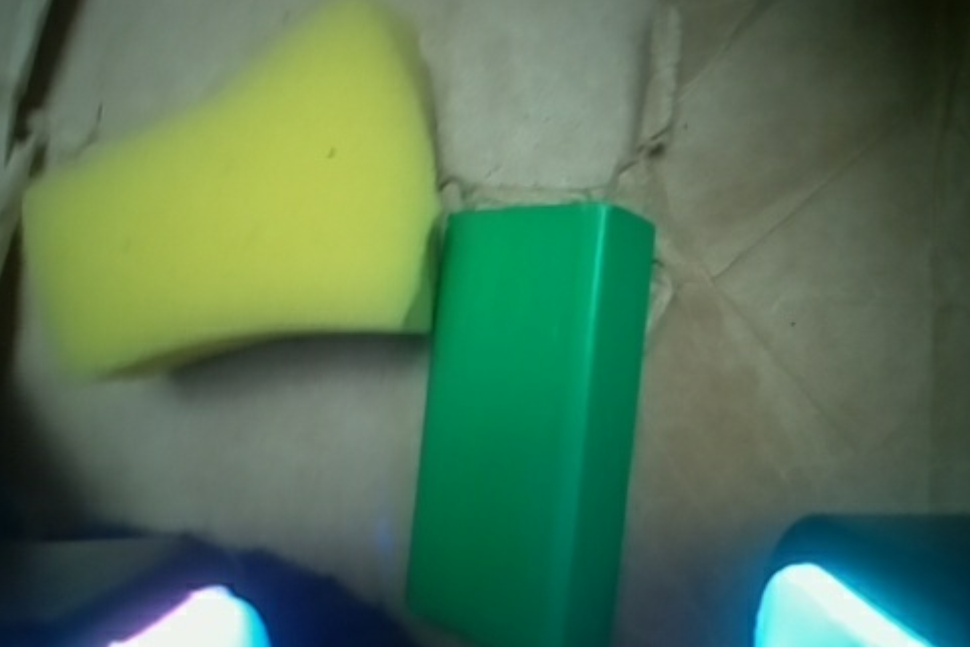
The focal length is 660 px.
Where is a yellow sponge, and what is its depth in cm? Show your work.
Position in the image: (273, 211)
Edge pixels: (22, 210), (433, 157)
Size in pixels = √((433 − 22)² + (210 − 157)²) = 414 px
Real size ≈ 5.3 cm
Depth = focal length × real size ÷ size in pixels = 660 × 5.3 ÷ 414 = 8.4 cm
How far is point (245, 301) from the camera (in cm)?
8.3
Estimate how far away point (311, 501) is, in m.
0.107
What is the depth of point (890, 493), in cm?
10.6
